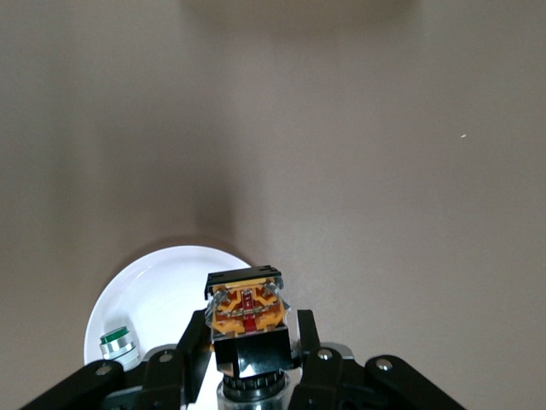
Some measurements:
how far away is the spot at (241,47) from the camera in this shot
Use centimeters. Estimated at 33.1 cm.
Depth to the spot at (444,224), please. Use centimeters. Depth: 33.6 cm.
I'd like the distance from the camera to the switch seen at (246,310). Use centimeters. The camera is 13.6 cm from the switch seen at (246,310).
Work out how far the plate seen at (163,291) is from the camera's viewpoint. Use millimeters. 307 mm from the camera.
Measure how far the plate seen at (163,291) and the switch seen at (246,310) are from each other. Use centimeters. It comes to 19.8 cm.
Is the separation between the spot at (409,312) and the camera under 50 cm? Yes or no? yes
